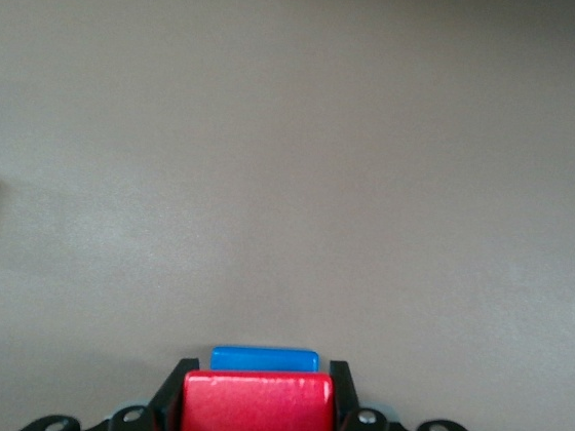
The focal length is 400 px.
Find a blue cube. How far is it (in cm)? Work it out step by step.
Pixel: (265, 358)
Endpoints: (211, 358), (319, 360)
Apparent size = √((319 − 211)² + (360 − 358)²) = 108 px
Physical size ≈ 5.0 cm
Depth = focal length × physical size / apparent size = 400 × 5.0 / 108 = 18.5 cm
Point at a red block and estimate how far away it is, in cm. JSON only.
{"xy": [259, 423], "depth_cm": 13.0}
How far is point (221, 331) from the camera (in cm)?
22.8
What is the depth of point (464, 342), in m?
0.233
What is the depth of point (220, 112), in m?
0.258
